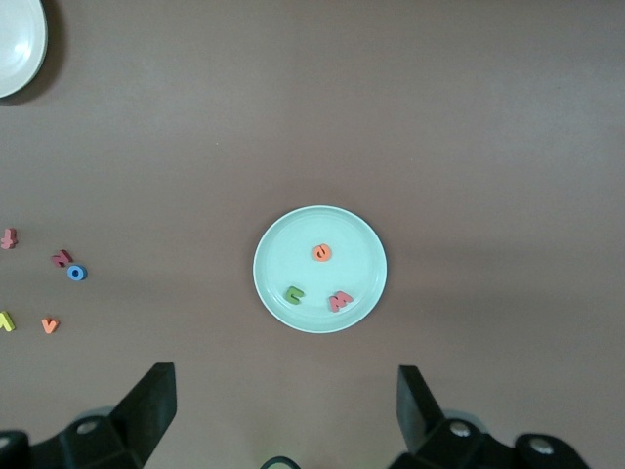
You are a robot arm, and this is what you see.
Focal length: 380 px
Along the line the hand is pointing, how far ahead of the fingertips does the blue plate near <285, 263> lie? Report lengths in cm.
41.7
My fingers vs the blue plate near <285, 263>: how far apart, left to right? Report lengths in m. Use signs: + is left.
0.030
